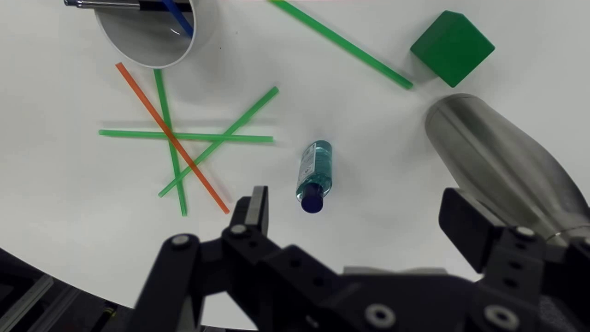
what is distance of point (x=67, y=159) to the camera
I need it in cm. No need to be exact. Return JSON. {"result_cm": 48}
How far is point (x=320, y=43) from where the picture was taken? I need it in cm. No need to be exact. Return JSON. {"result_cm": 36}
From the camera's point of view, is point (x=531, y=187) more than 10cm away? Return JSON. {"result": true}
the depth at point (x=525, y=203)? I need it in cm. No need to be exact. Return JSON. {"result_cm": 22}
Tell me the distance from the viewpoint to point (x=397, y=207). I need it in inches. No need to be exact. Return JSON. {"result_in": 18}
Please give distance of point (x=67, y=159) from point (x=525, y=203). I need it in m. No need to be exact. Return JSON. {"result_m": 0.57}
